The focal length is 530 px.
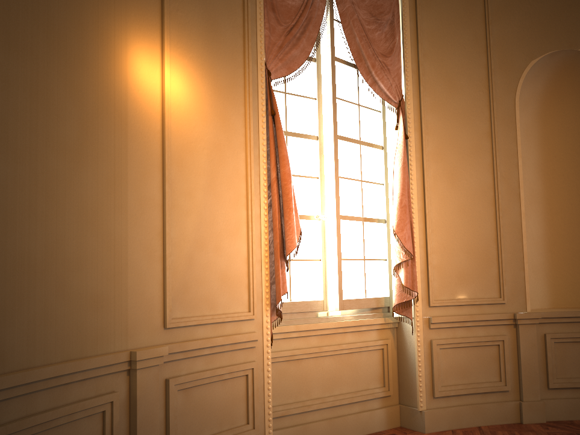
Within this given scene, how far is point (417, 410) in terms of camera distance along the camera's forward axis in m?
4.09

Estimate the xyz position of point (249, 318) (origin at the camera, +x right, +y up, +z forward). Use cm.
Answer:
(-25, -63, 332)

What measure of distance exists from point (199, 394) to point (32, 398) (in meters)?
1.04

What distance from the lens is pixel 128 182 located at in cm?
272

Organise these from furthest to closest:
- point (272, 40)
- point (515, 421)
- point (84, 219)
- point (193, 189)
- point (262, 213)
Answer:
point (515, 421) > point (272, 40) > point (262, 213) > point (193, 189) > point (84, 219)

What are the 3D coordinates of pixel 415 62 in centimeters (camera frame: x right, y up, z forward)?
(103, 127, 442)

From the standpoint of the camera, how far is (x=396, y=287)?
416cm

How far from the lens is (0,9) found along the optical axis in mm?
2129

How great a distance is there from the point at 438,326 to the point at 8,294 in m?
3.13

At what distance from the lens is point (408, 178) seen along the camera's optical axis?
4218 millimetres

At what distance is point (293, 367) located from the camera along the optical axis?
3.82 m

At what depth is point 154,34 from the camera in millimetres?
2983

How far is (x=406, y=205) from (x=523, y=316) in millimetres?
1355

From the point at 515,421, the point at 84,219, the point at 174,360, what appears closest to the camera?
the point at 84,219

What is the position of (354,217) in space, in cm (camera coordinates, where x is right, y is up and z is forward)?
(50, 0, 416)

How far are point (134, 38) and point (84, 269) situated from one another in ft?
4.05

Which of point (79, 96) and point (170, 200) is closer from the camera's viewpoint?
point (79, 96)

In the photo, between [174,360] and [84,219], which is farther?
[174,360]

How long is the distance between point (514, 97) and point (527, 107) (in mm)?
486

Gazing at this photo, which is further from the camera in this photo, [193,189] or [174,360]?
[193,189]

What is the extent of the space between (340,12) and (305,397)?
9.60 feet

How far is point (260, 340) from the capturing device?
11.1ft

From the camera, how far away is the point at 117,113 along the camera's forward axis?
270cm
